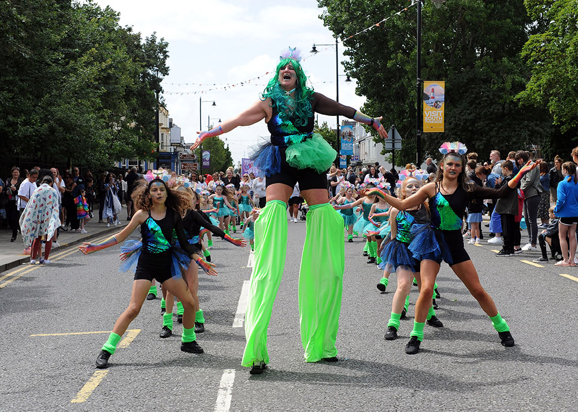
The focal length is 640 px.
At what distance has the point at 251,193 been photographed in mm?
21844

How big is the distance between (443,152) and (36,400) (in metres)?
4.05

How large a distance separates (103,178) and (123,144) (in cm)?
1144

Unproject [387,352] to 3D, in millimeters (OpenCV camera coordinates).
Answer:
(833, 1239, 5453)

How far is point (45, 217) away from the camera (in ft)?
40.0

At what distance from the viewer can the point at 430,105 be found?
25.0 m

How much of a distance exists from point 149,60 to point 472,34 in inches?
959

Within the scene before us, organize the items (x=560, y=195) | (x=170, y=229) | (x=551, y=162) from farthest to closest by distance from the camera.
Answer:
(x=551, y=162)
(x=560, y=195)
(x=170, y=229)

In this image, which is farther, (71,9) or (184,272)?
(71,9)

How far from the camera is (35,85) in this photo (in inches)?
814

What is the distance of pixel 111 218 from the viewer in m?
23.7

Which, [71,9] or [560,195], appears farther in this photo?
[71,9]

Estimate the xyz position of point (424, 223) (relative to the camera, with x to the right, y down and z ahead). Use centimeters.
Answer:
(128, 16, 611)

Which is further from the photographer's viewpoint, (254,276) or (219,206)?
(219,206)

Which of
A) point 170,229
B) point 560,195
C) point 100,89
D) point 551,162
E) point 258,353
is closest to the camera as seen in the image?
point 258,353

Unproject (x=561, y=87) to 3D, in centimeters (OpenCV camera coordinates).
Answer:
(1256, -545, 2972)

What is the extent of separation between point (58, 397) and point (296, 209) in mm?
18699

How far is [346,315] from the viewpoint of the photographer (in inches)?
277

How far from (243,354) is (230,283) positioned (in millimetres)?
4145

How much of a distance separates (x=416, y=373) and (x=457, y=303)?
120 inches

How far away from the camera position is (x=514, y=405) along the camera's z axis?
407 cm

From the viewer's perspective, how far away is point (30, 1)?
61.5ft

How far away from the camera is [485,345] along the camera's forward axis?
18.6ft
